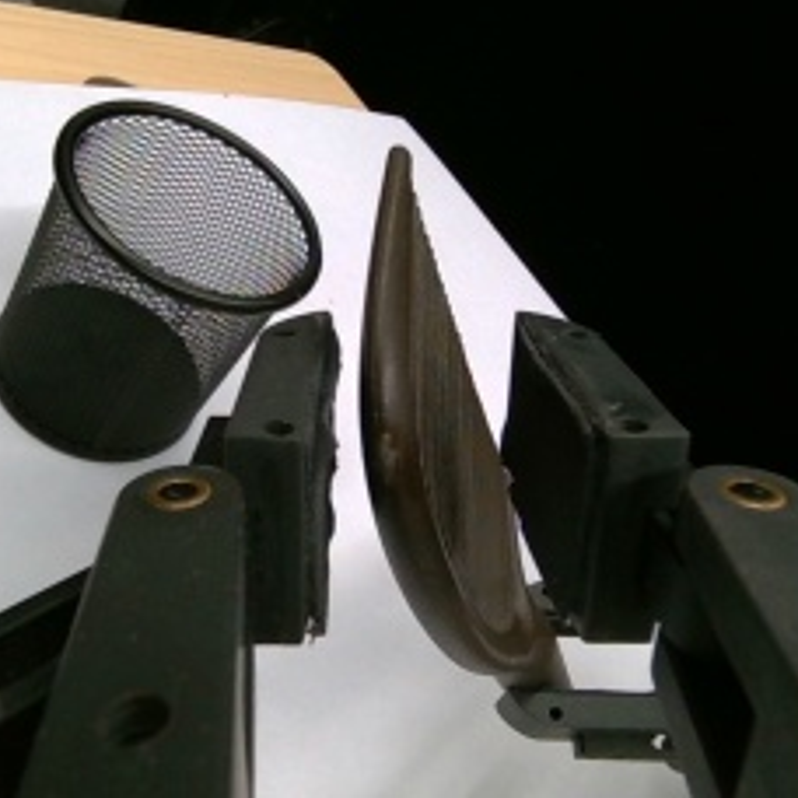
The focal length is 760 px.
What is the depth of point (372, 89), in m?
1.471
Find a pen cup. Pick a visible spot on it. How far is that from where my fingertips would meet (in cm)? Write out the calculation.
Where the fingertips would meet: at (442, 392), depth ≈ 11.2 cm
Pen cup: at (176, 250), depth ≈ 30.2 cm
Forward = object depth - fingertip depth = 30.2 - 11.2 = 19.0 cm
Right of the fingertips ≈ -8.8 cm
Down from the fingertips ≈ -5.3 cm
Distance = √(forward² + right² + down²) = √(19.0² + (-8.8)² + (-5.3)²) = 21.6 cm
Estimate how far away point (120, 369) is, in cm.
24.6
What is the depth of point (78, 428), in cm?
26.7
